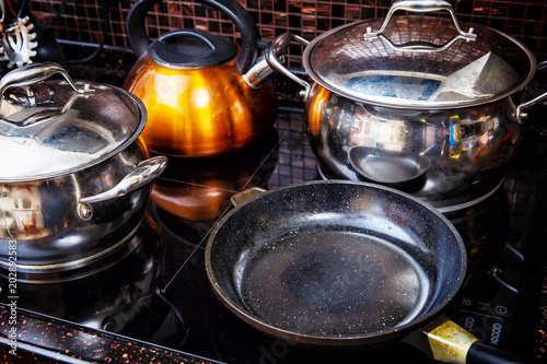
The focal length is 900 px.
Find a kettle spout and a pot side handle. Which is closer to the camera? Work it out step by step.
Kettle spout: pixel (267, 61), depth ≈ 104.1 cm
Pot side handle: pixel (125, 185), depth ≈ 88.3 cm
Comparison: 88.3 < 104.1
Closer: pot side handle
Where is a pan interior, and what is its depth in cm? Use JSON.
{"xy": [334, 283], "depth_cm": 91.5}
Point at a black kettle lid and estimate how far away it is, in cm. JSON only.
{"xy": [191, 49], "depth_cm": 110.8}
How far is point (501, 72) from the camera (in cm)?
95.3
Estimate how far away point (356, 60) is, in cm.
97.1
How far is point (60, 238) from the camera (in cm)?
91.2
